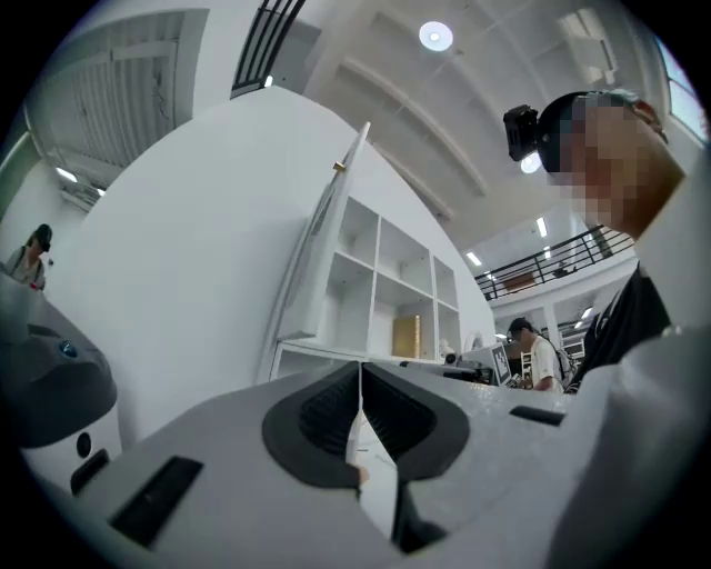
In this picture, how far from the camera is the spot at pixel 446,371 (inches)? ~7.3 inches
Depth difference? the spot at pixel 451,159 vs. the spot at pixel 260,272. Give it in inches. ~109.5 inches
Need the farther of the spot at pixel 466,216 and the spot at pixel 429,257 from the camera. the spot at pixel 466,216
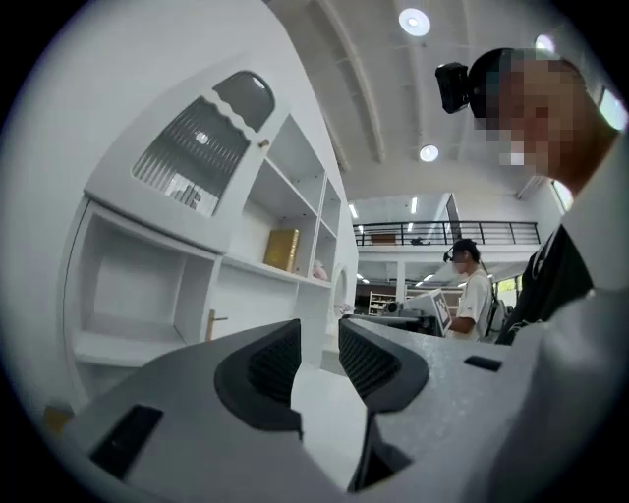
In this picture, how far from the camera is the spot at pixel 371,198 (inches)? ~206.2 inches
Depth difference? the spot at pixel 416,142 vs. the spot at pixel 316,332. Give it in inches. ~100.2 inches
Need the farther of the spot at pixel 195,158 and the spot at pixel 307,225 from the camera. the spot at pixel 307,225
